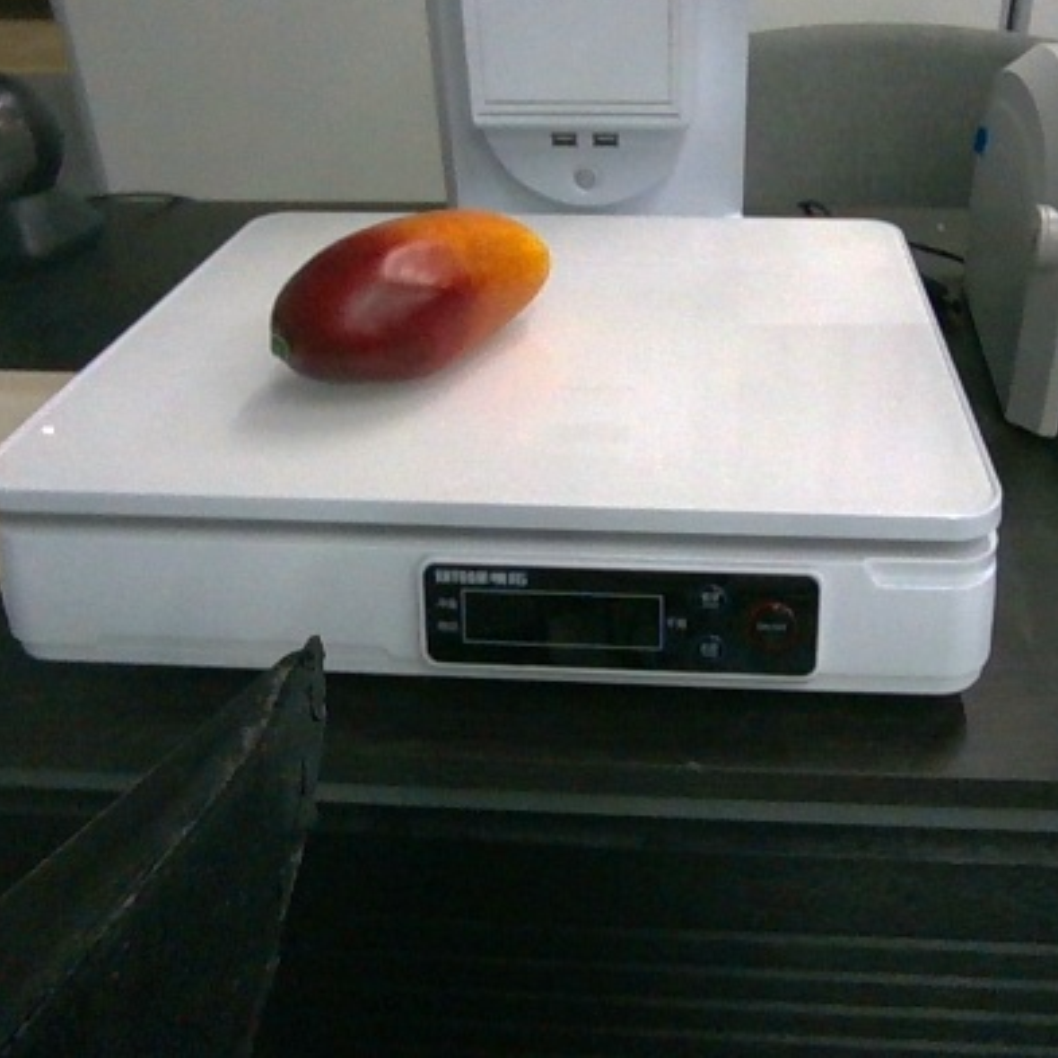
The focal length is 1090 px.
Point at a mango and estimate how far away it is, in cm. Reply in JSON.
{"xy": [410, 292], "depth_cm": 40.0}
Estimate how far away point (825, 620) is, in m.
0.366
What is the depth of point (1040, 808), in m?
0.377
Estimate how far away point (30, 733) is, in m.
0.389
